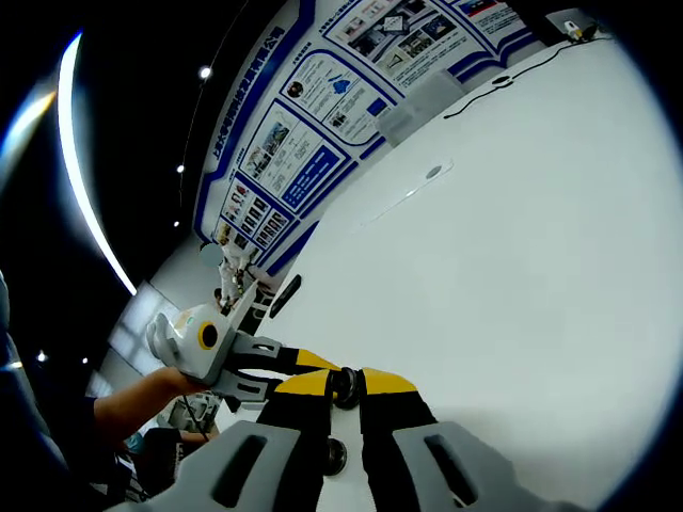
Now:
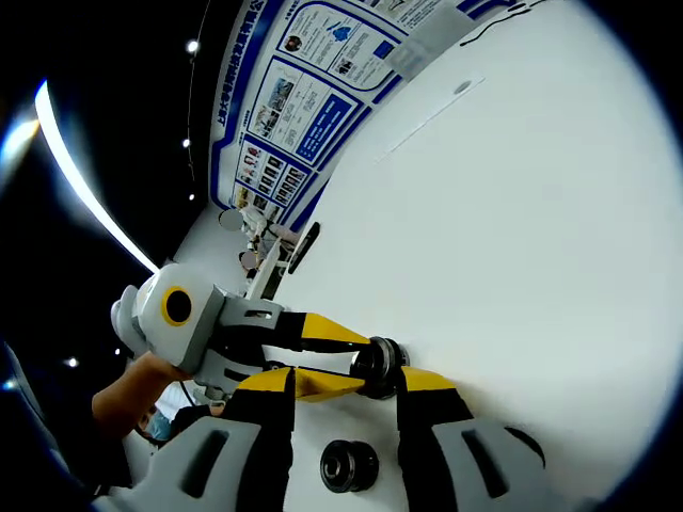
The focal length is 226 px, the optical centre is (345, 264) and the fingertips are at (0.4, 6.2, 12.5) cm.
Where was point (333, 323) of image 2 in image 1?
[319, 357]
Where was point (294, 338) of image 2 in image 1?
[289, 365]
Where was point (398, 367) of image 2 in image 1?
[361, 383]
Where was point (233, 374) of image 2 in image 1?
[245, 387]
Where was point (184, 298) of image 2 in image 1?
[213, 330]
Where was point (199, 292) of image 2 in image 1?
[222, 327]
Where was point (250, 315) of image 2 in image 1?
[256, 347]
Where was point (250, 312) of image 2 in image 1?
[256, 345]
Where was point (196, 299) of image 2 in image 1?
[220, 332]
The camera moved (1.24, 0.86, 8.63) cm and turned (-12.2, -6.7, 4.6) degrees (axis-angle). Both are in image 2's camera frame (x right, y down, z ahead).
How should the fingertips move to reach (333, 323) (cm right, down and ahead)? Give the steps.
Match in image 1: (319, 357)
Lens distortion: too large to triangulate
Depth by eye ≈ 15.1 cm
Right of the camera ≈ -0.8 cm
Down from the camera ≈ 4.1 cm
From the fingertips = (right, down, depth) - fingertips = (-0.8, 4.1, 15.1) - (0.4, 6.2, 12.5) = (-1.2, -2.1, 2.6) cm
Between the fingers? no
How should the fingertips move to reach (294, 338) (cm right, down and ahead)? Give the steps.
Match in image 1: (289, 365)
Lens distortion: too large to triangulate
Depth by eye ≈ 14.8 cm
Right of the camera ≈ -3.6 cm
Down from the camera ≈ 5.2 cm
From the fingertips = (right, down, depth) - fingertips = (-3.6, 5.2, 14.8) - (0.4, 6.2, 12.5) = (-4.0, -1.0, 2.3) cm
Between the fingers? no
